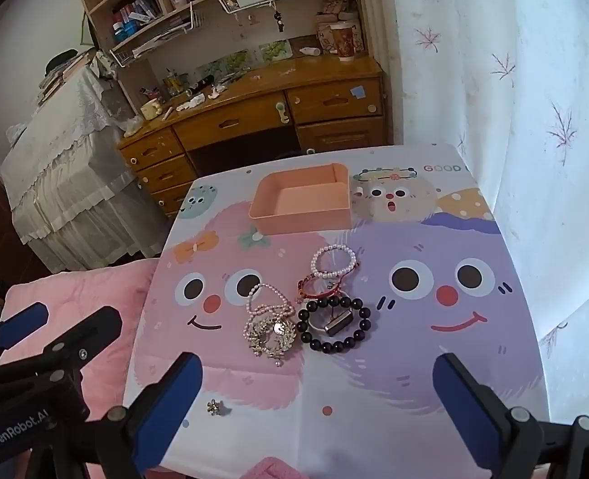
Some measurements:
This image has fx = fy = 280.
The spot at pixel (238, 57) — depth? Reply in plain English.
Looking through the camera, the spot at pixel (238, 57) is about 125.8 centimetres away.
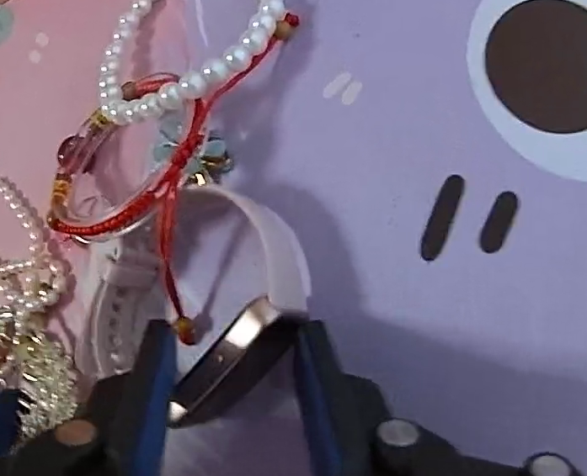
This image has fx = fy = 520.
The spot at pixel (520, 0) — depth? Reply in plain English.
Looking through the camera, the spot at pixel (520, 0) is about 12.5 centimetres away.
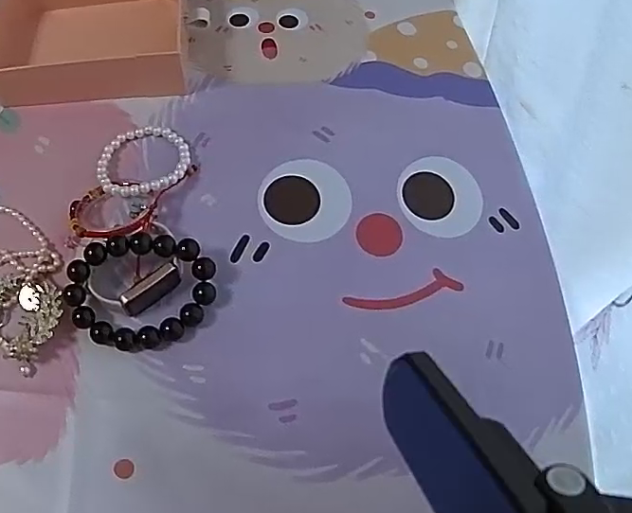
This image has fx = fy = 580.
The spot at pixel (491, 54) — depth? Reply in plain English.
Looking through the camera, the spot at pixel (491, 54) is about 46.7 centimetres away.
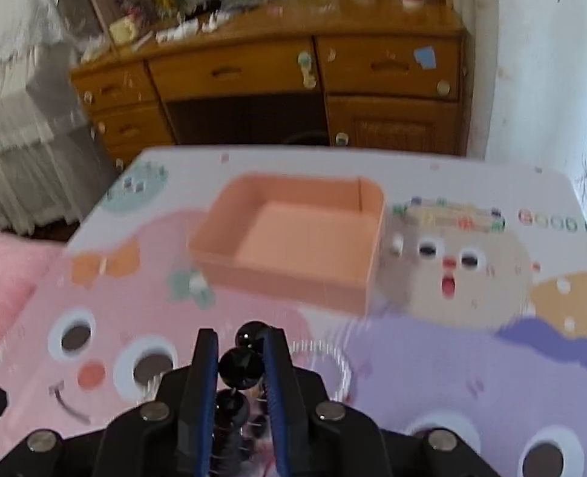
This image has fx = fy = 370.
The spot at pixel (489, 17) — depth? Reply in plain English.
Looking through the camera, the spot at pixel (489, 17) is about 45.2 centimetres away.
